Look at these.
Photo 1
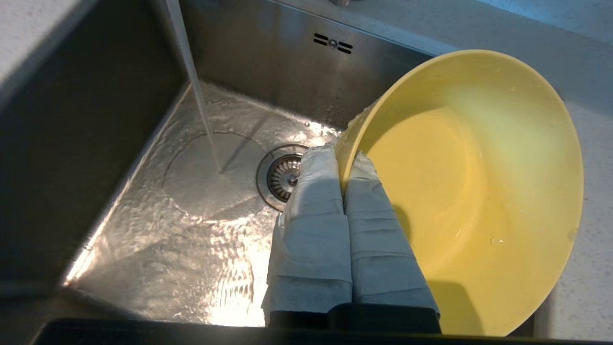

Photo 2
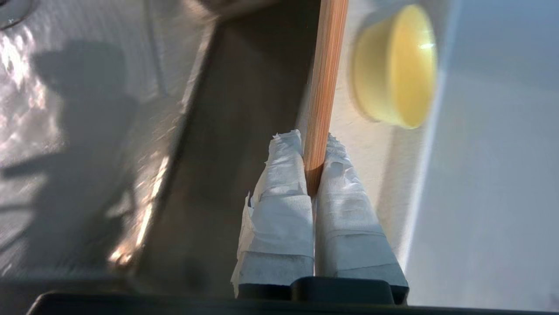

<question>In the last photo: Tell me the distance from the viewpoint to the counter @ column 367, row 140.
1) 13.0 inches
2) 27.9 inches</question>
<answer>1</answer>
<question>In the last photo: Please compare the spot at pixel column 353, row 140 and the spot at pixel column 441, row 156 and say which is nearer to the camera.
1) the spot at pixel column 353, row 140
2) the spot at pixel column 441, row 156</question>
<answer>1</answer>
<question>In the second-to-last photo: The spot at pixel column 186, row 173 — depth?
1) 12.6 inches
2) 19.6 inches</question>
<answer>2</answer>
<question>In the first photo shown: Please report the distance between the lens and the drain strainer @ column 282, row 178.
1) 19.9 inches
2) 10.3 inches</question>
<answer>1</answer>
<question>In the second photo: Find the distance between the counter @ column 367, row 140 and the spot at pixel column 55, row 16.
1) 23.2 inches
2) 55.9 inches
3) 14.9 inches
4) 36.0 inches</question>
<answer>3</answer>
